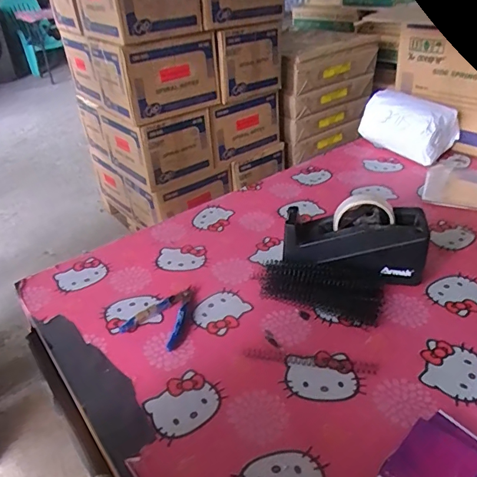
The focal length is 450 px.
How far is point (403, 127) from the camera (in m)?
0.956
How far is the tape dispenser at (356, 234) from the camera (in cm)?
65.0
